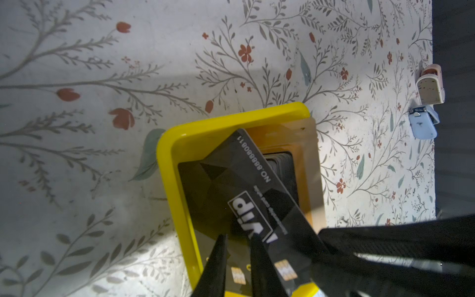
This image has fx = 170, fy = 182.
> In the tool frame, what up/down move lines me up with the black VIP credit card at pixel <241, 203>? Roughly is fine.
up 2 cm
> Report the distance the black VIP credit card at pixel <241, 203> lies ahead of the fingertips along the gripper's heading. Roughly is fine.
roughly 1 cm
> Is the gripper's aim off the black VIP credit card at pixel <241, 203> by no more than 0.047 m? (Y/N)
Y
